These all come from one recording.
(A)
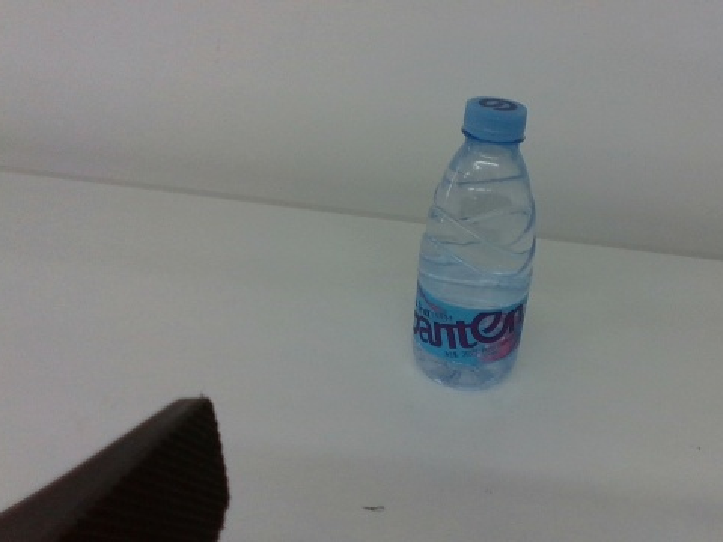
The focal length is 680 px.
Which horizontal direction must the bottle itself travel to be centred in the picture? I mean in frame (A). Left
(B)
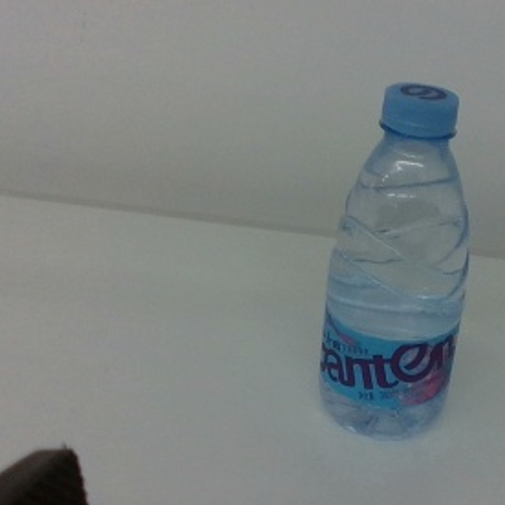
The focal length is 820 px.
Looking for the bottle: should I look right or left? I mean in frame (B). Right
